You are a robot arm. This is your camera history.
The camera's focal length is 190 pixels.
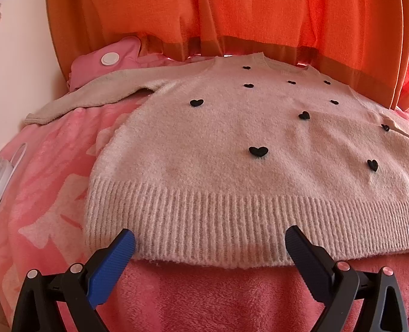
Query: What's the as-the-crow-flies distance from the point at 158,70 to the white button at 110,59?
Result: Best guess: 14.8 cm.
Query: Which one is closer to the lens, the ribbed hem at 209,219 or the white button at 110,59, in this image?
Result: The ribbed hem sits closer.
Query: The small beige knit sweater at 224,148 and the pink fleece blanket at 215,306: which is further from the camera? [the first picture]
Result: It's the small beige knit sweater.
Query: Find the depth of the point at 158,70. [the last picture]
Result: Maybe 40.3 cm.
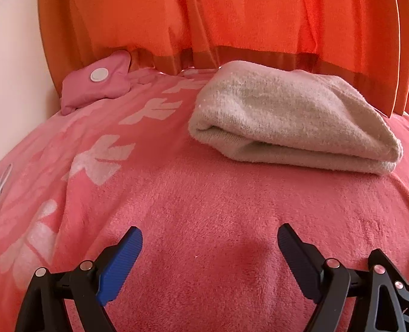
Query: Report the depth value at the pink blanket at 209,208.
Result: Around 14.4 cm.
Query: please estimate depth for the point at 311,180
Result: Somewhere near 15.2 cm.
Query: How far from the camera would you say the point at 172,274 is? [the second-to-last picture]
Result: About 10.7 cm from the camera.
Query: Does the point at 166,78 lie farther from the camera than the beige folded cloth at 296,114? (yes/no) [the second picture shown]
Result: yes
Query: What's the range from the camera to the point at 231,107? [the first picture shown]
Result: Looks like 23.4 cm.
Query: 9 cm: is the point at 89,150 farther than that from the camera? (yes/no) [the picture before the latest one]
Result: yes
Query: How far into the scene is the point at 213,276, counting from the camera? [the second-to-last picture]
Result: Looks like 10.6 cm.
